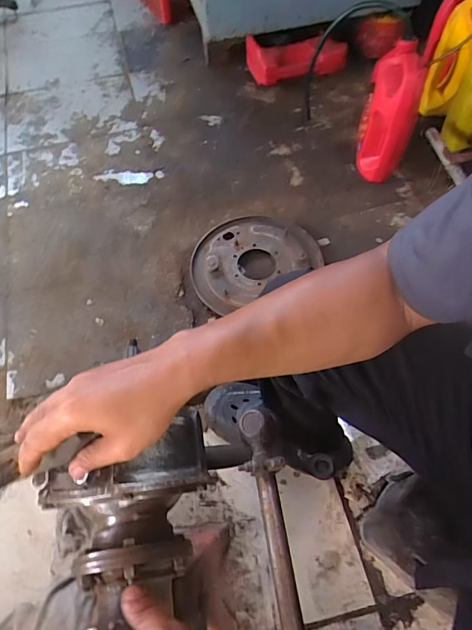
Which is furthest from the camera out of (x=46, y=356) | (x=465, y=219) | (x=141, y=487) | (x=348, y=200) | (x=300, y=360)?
(x=348, y=200)

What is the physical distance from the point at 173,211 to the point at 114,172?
236mm

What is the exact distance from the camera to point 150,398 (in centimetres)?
31.5

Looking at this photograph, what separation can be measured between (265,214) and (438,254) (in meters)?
0.727

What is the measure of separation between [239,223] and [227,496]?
59.4cm

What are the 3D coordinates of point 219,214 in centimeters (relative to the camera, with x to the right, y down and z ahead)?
(-4.1, -24.7, 103.0)

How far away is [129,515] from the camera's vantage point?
44.8 centimetres

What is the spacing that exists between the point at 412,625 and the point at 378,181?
0.875 meters

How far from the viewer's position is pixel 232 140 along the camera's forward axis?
1.095m

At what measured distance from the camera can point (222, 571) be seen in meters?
0.696

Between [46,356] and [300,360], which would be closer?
[300,360]

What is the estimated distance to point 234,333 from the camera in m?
0.338

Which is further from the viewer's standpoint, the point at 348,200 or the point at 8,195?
the point at 8,195

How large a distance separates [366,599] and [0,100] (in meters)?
1.590

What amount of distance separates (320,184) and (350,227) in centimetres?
14.9

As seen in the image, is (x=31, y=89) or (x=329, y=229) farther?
(x=31, y=89)

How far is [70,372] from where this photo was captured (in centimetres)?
87.1

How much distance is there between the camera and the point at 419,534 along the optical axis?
1.707 ft

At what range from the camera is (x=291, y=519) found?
718mm

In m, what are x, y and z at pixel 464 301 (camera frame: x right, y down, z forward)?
(0.168, -0.010, 0.310)

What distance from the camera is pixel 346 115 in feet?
3.578

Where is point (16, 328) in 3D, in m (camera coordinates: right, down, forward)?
(-0.478, 0.029, 0.917)

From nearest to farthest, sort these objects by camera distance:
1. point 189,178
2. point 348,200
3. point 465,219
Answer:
point 465,219, point 348,200, point 189,178
